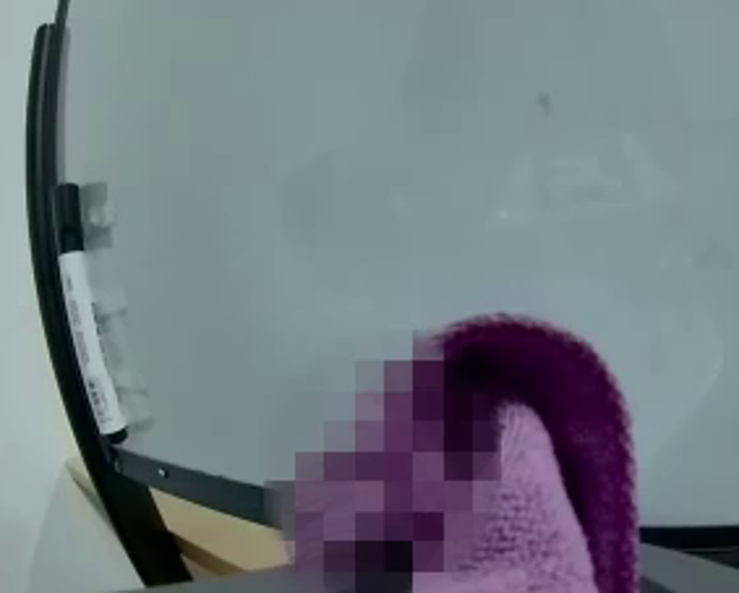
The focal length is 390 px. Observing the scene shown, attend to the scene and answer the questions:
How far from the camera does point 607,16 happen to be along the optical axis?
0.723 feet

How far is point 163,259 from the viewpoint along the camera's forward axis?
476 millimetres

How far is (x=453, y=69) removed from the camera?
283 mm

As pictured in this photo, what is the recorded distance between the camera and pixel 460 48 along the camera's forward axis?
281 millimetres

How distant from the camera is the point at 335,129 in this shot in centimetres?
33.7

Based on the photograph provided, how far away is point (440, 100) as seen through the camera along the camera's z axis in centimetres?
28.5

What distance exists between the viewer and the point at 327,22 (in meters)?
0.36

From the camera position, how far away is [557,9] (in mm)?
242
